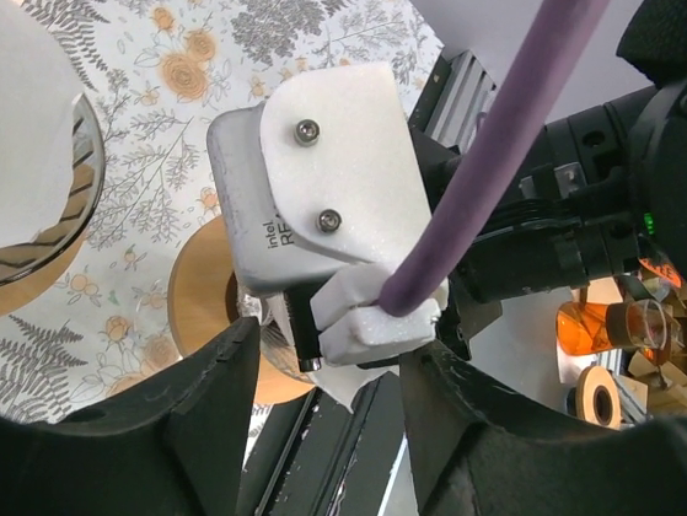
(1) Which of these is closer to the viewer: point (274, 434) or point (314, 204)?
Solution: Point (314, 204).
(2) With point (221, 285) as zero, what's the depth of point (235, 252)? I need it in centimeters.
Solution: Around -17.0cm.
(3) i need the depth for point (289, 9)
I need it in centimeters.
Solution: Around 54.3cm.
